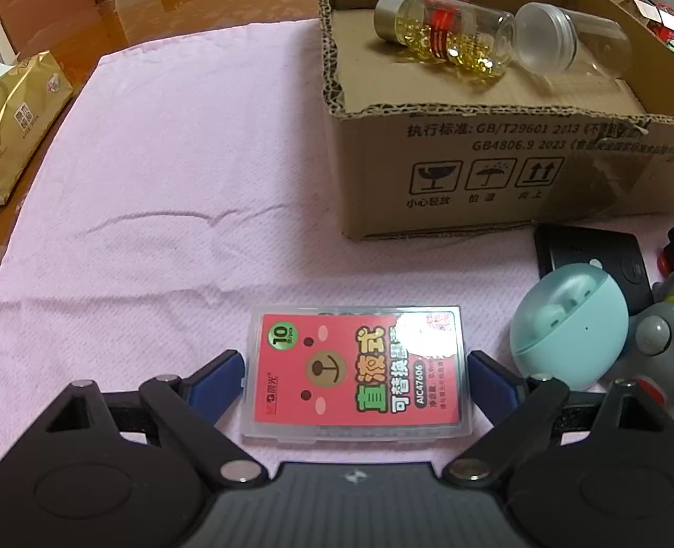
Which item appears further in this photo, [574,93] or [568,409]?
[574,93]

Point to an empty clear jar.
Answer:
[569,44]

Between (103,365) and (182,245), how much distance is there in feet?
0.23

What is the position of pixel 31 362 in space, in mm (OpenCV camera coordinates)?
(-161, 47, 154)

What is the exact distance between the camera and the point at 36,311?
0.17 m

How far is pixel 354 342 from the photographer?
0.473 feet

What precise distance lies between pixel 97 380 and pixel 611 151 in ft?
0.82

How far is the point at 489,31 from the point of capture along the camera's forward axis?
191 millimetres

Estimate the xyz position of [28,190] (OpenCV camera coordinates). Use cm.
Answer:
(-22.9, -5.9, 21.5)

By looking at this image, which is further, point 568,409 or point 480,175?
point 480,175

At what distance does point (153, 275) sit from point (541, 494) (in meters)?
0.18

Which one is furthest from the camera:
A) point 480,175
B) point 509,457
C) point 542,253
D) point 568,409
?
point 542,253

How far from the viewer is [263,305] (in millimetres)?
154

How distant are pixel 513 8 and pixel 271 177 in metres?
0.29

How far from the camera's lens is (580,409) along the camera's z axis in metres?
0.08

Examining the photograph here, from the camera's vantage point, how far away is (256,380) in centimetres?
14.0

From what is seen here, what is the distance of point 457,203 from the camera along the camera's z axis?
0.16 m

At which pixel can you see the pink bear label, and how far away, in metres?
(360,373), 0.139 metres

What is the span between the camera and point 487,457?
6.2cm

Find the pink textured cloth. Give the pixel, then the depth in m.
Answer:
(177,174), 0.207 m
